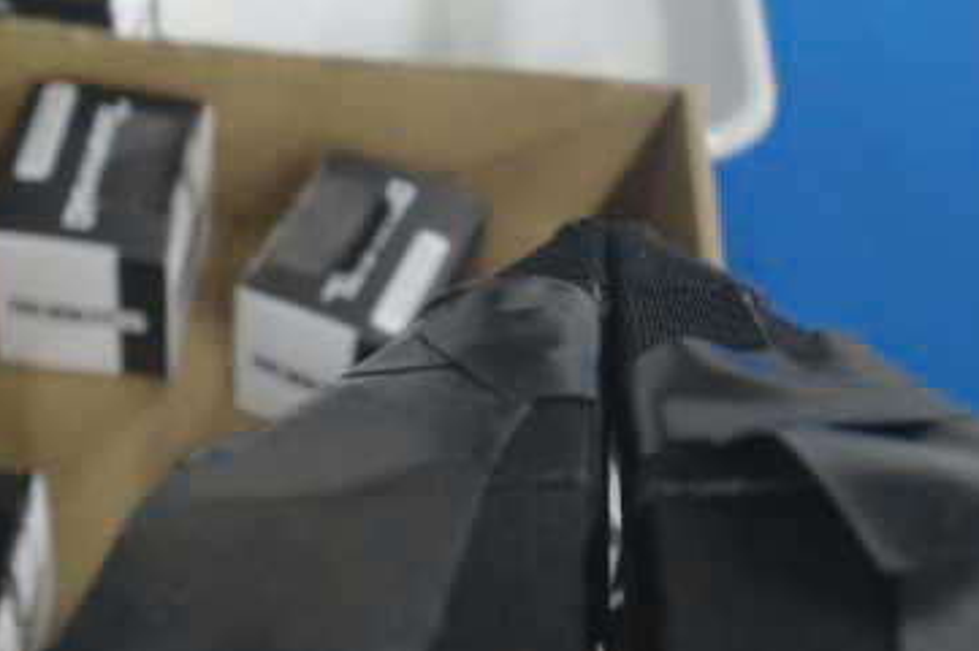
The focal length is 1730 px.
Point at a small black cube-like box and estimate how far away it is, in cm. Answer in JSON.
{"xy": [98, 193], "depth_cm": 43.9}
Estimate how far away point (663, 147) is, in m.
0.485
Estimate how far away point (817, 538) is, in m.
0.086
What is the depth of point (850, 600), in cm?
8.1
